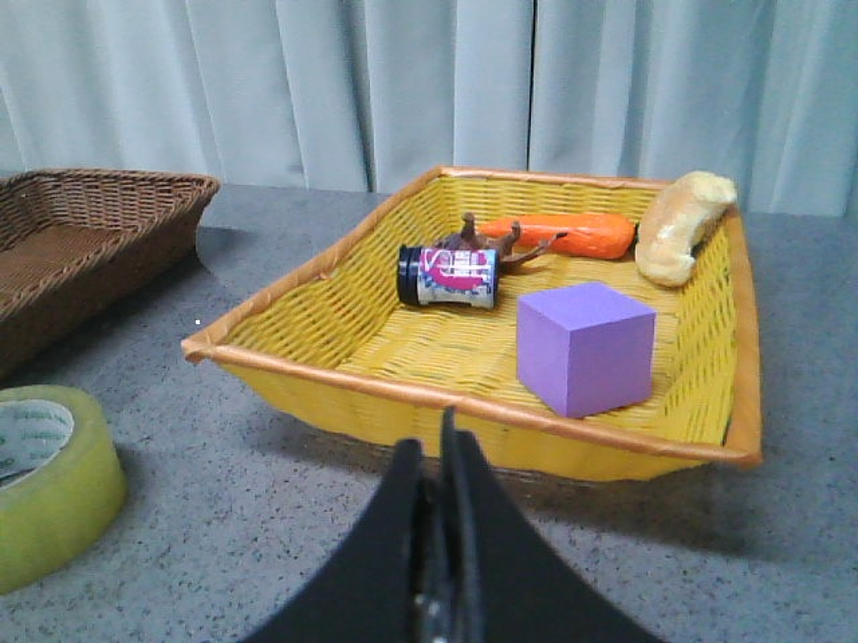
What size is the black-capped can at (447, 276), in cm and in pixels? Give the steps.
Physical size ≈ 7.8 cm
Edges: (399, 274), (498, 279)
Size in the image = sqrt((498 - 399)^2 + (279 - 274)^2) = 99 px
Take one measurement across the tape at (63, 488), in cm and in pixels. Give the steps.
Physical size ≈ 10.0 cm
Edges: (63, 387), (63, 565)
Size in the image = 565 - 387 = 178 px
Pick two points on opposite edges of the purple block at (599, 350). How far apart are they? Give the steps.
Physical size ≈ 8.0 cm
Edges: (518, 350), (652, 350)
Size in the image = 652 - 518 = 134 px
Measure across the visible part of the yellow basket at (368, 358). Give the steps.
Physical size ≈ 29.9 cm
Edges: (242, 304), (756, 339)
Size in the image = sqrt((756 - 242)^2 + (339 - 304)^2) = 515 px
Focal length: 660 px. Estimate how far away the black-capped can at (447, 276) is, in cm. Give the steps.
Distance = focal length * physical size / size in the image = 660 * 7.8 / 99 = 52.0 cm
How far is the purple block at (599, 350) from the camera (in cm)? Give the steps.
Distance = focal length * physical size / size in the image = 660 * 8.0 / 134 = 39.4 cm
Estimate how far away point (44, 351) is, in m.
0.510
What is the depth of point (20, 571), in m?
0.317
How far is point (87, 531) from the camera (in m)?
0.340
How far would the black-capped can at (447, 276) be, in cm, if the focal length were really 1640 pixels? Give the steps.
Distance = focal length * physical size / size in the image = 1640 * 7.8 / 99 = 129.2 cm
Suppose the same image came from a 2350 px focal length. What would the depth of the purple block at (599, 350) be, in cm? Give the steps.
Distance = focal length * physical size / size in the image = 2350 * 8.0 / 134 = 140.3 cm
